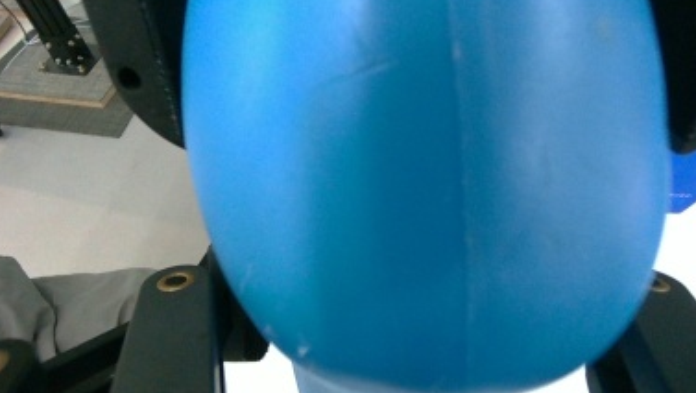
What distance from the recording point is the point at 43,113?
1.27 m

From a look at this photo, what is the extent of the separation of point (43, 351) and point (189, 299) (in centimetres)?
36.3

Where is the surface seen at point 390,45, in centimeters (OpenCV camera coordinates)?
(0.5, -1.8, 4.6)

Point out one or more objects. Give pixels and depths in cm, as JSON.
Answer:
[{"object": "blue bottle", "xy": [429, 178], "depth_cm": 5.0}]

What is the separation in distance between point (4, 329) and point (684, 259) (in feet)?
1.84

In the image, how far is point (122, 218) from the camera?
1.07 metres

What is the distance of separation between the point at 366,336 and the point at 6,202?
139.6 cm

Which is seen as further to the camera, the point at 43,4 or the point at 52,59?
the point at 52,59

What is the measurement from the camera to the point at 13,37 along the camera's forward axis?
4.819ft

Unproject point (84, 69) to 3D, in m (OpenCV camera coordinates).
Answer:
(-0.901, -0.435, 1.350)

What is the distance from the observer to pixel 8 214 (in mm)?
1071

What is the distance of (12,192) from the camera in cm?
110.9

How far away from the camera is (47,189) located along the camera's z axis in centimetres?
111.5

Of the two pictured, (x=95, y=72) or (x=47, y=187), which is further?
(x=95, y=72)

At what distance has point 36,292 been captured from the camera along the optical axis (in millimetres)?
383

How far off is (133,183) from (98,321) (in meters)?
0.87

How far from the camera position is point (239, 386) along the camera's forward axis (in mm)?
258

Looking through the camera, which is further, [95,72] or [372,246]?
[95,72]
